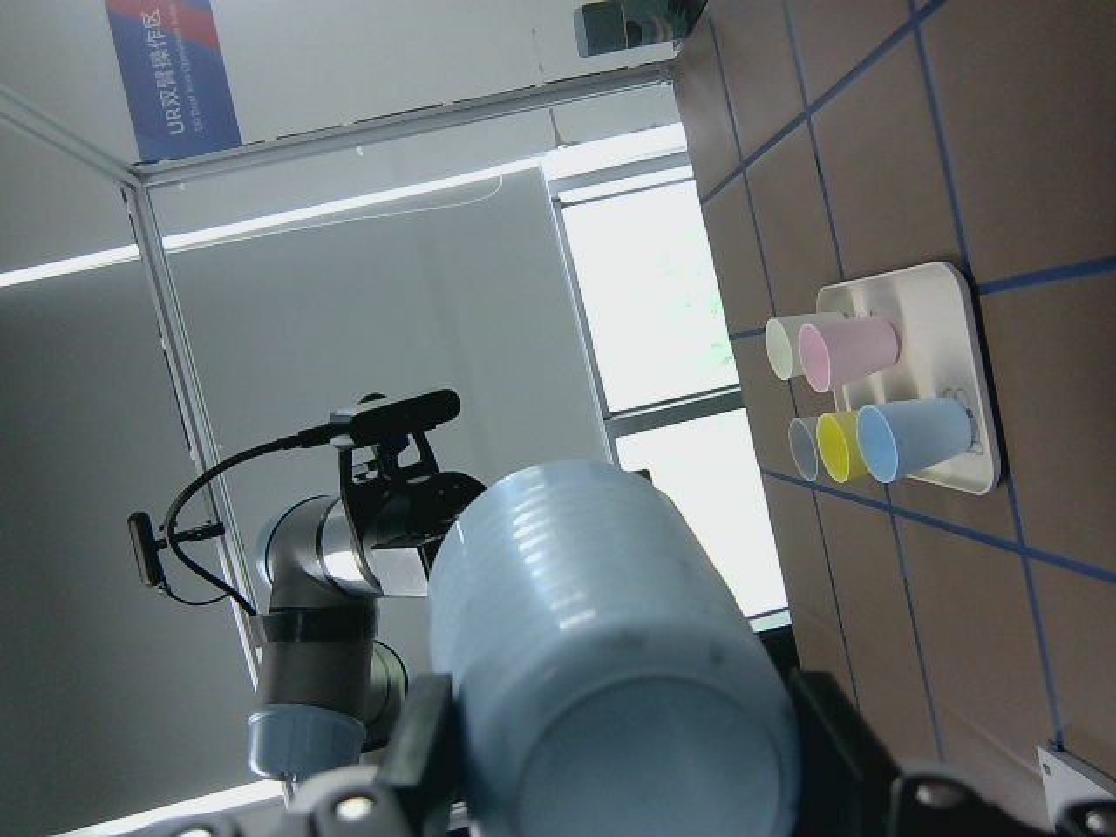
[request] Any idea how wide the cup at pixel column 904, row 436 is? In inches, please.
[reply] 2.5
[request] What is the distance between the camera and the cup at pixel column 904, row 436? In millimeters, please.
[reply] 734
